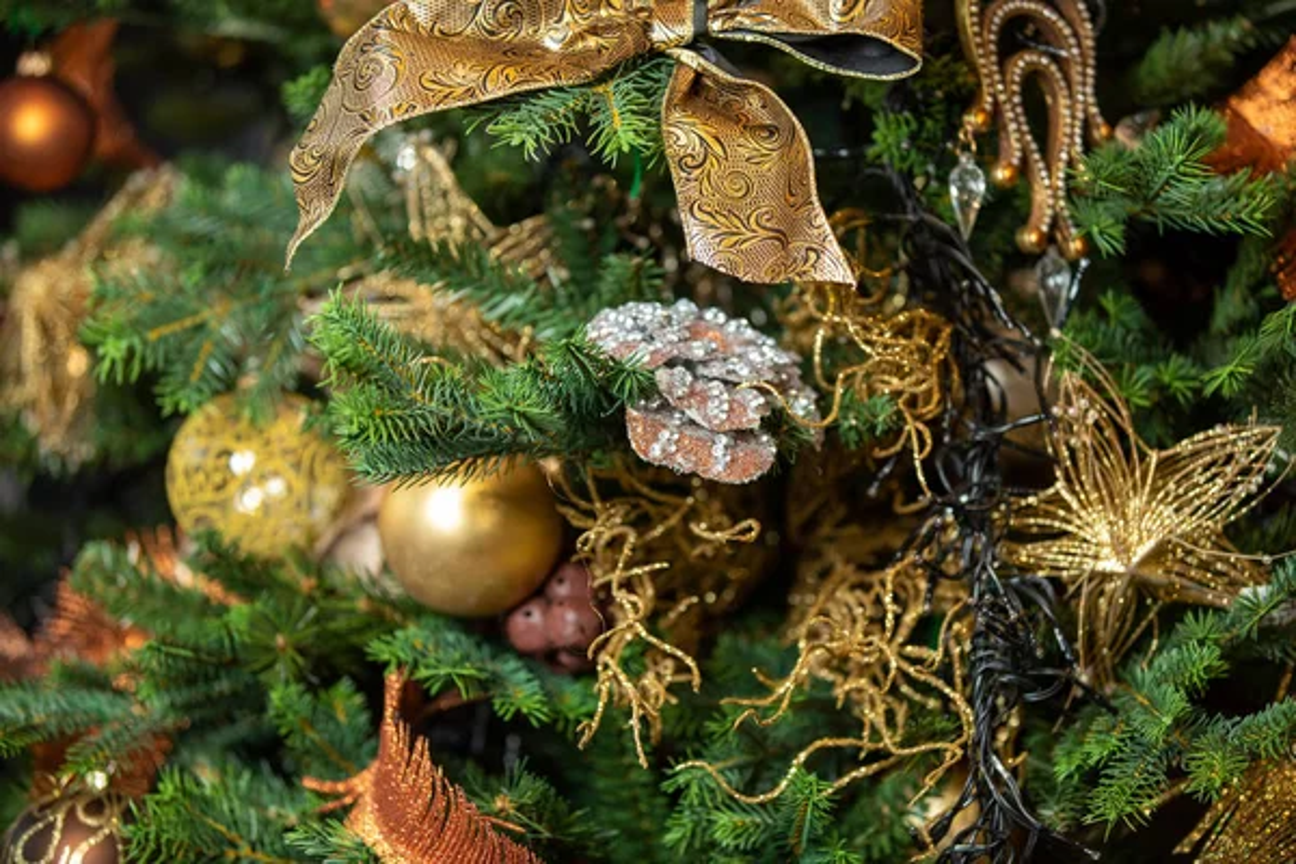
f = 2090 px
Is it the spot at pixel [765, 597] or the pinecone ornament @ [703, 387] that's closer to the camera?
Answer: pinecone ornament @ [703, 387]
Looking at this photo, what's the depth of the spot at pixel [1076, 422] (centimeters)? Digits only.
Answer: 86.0
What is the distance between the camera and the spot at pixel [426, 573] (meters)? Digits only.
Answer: 0.899
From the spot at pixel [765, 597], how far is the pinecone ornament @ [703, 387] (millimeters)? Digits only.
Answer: 203
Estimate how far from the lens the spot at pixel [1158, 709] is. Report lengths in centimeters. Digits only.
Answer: 80.7
